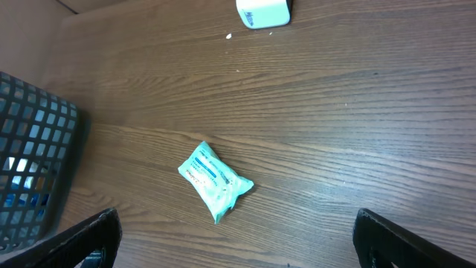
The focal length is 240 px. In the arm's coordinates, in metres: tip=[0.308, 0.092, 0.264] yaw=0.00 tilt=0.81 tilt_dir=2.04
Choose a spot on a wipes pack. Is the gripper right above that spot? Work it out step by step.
Wipes pack: pixel (219, 184)
Spot straight below the gripper: (321, 206)
Offset right in the image ≈ -0.146 m
Offset up in the image ≈ 0.032 m
Image right, in the arm's axes = (cos(yaw), sin(yaw)) = (cos(0.00), sin(0.00)) = (1.000, 0.000)
Image up, in the arm's axes = (-sin(yaw), cos(yaw)) = (0.000, 1.000)
Move = offset right × image right + offset up × image up = -0.146 × (1.000, 0.000) + 0.032 × (0.000, 1.000) = (-0.146, 0.032) m
New position = tip + move = (0.308, 0.092) + (-0.146, 0.032) = (0.162, 0.124) m
Distance to move = √((-0.146)² + 0.032²) = 0.149 m
Lined up (within 0.02 m)? 0.149 ≥ 0.02, so no
